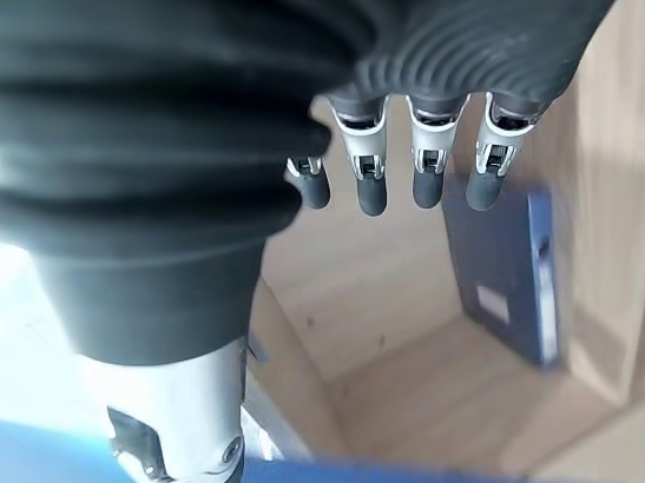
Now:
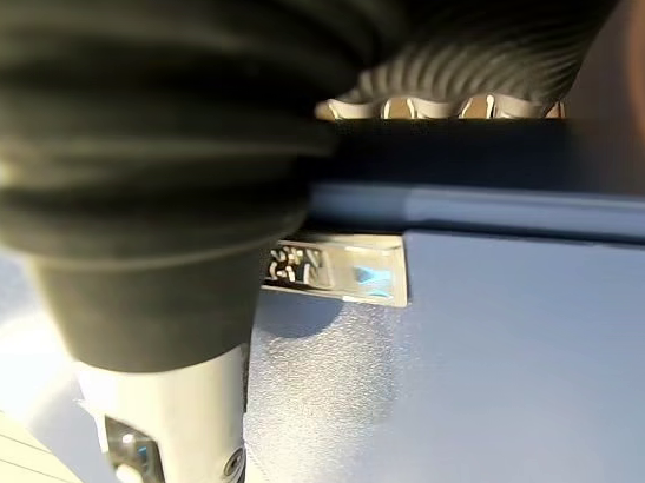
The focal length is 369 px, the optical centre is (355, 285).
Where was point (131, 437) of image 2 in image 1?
on the gripper
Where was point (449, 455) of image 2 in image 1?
out of view
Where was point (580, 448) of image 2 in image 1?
out of view
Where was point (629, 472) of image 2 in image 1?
out of view
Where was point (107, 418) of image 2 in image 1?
on the gripper
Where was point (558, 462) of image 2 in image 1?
out of view
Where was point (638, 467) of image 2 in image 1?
out of view
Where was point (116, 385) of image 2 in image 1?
on the gripper
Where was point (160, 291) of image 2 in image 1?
on the gripper
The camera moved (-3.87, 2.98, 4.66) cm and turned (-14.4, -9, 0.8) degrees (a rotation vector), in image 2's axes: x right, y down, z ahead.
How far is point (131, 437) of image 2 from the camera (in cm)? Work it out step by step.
Same point in image 1: it moves with the camera, so can't triangulate
Depth: about 10.3 cm
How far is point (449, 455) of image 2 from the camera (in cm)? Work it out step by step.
Same point in image 1: out of view, so can't triangulate
Depth: about 12.3 cm
